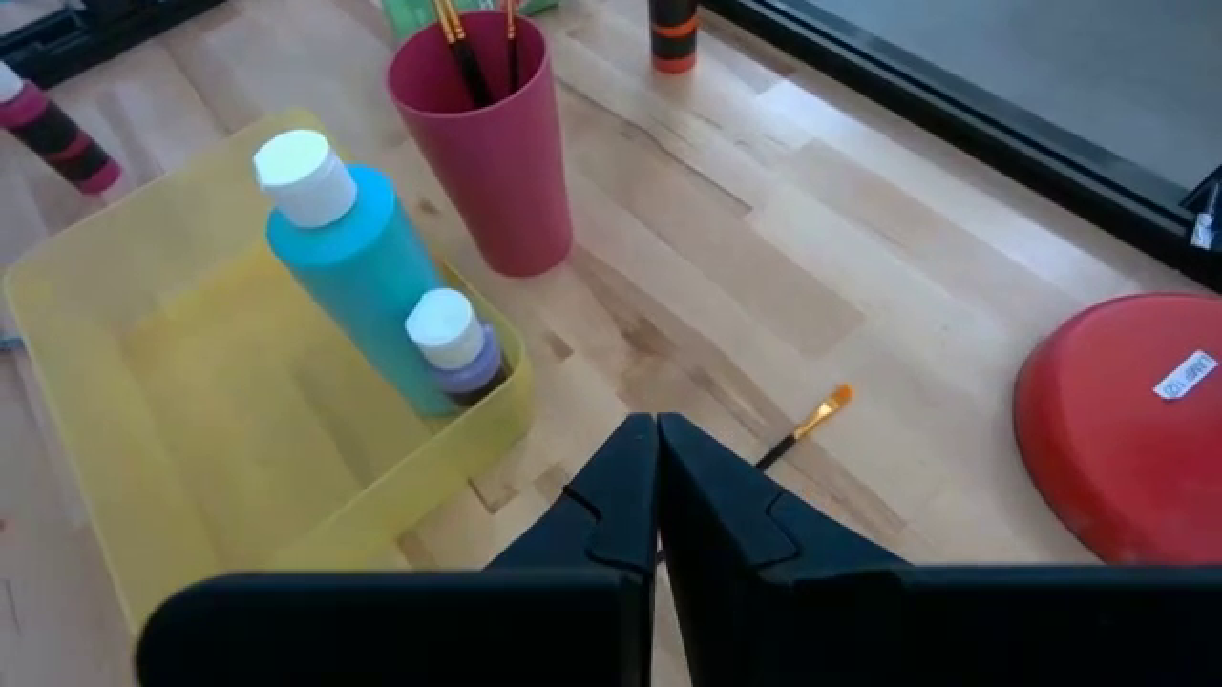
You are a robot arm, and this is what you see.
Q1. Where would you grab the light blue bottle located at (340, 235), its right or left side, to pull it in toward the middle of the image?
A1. right

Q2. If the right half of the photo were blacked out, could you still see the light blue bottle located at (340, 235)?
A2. yes

